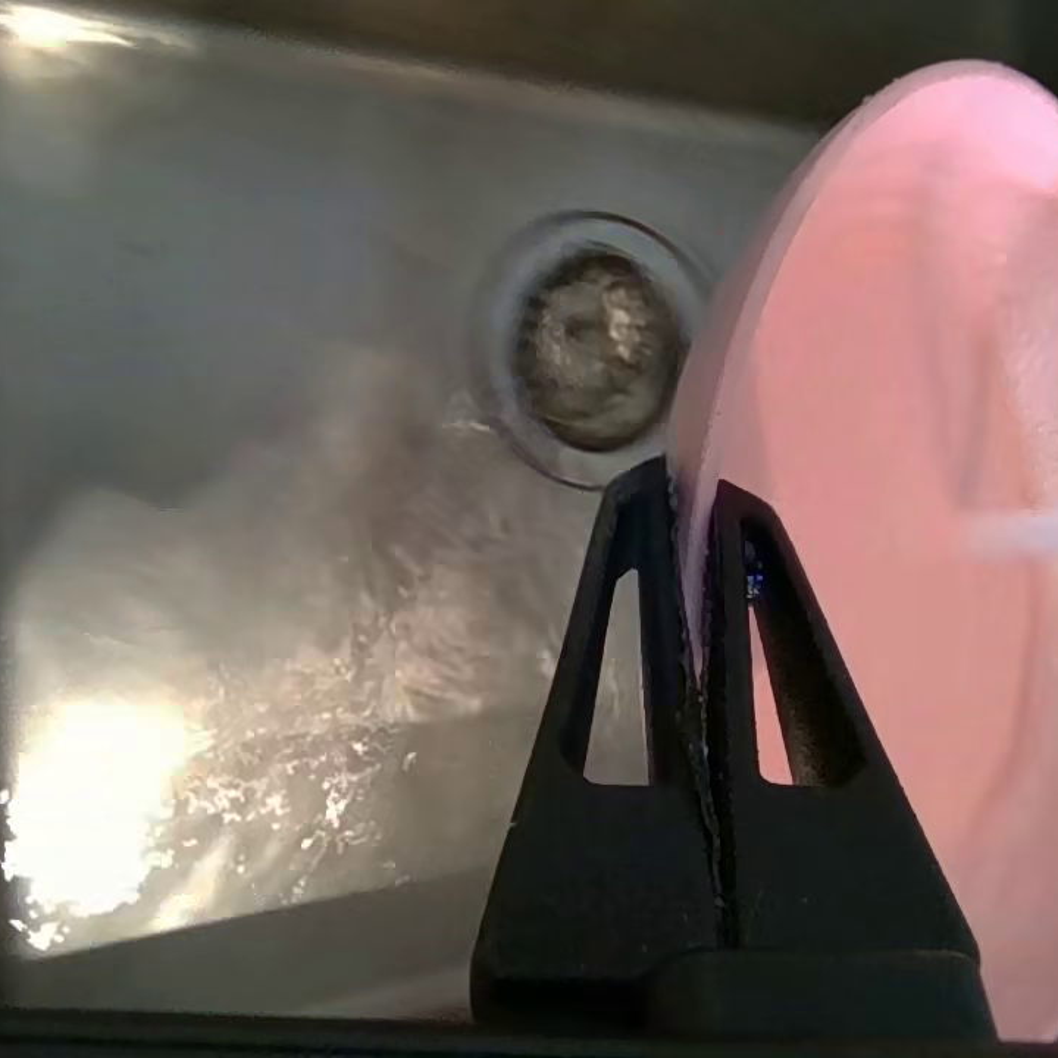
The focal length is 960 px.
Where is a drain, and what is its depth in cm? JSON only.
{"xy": [592, 310], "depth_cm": 41.5}
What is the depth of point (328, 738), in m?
0.38
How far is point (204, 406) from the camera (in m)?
0.35
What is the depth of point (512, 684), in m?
0.41
